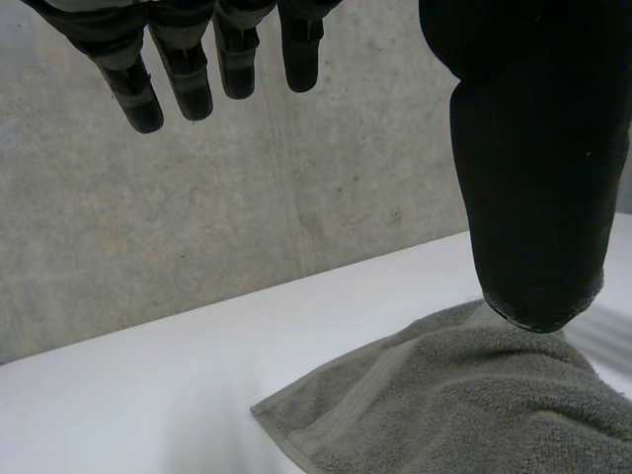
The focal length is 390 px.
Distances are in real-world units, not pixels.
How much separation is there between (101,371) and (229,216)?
312mm

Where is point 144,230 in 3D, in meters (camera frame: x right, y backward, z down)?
(-0.292, -0.655, -0.017)

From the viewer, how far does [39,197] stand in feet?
1.959

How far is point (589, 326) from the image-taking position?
43.8cm

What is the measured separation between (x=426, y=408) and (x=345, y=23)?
0.636 m

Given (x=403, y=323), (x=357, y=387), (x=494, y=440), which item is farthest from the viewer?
(x=403, y=323)

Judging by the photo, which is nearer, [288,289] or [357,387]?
[357,387]

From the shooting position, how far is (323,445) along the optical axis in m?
0.340

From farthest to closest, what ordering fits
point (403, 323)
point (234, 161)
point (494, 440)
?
1. point (234, 161)
2. point (403, 323)
3. point (494, 440)

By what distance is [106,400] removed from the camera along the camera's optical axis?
48.0 centimetres

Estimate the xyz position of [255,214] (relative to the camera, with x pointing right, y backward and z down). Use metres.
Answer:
(-0.112, -0.709, -0.047)

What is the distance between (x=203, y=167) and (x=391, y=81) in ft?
1.266

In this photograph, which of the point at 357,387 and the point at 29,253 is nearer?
the point at 357,387

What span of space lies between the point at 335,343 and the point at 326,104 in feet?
1.410

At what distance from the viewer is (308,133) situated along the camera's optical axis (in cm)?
70.7

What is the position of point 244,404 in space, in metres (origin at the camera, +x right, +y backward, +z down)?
(-0.080, -0.424, 0.180)

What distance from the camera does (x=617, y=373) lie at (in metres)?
0.361

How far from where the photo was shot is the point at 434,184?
32.03 inches

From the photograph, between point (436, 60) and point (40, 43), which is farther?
point (436, 60)

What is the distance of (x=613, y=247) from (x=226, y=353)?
0.637m

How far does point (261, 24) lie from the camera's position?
63.9 centimetres

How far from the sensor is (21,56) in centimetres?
55.2

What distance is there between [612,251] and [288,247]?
544 mm
